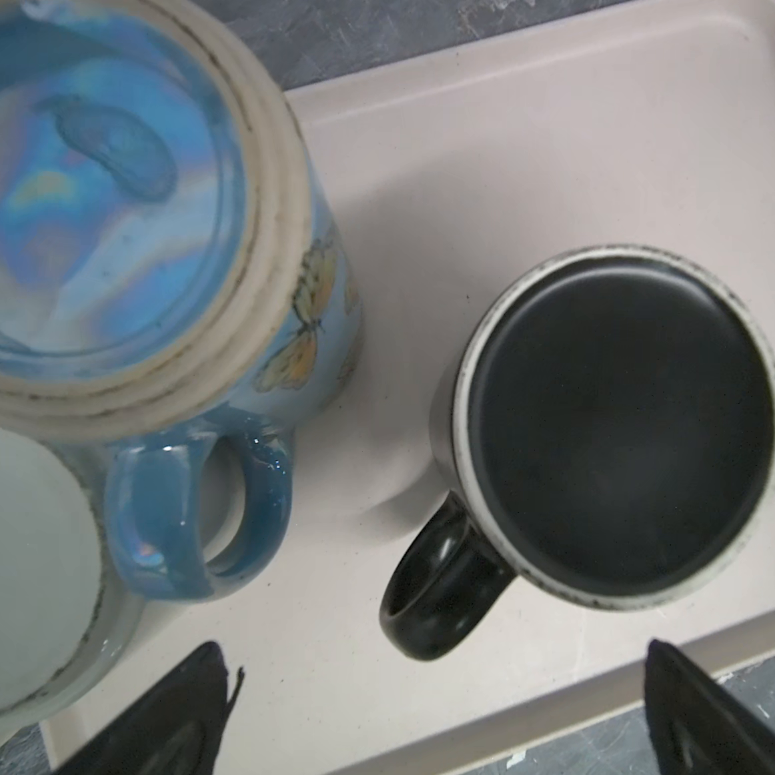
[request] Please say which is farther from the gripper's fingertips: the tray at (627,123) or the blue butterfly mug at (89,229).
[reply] tray
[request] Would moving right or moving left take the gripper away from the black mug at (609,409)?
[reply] left
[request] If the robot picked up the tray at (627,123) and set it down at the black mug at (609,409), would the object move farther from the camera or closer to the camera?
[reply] closer
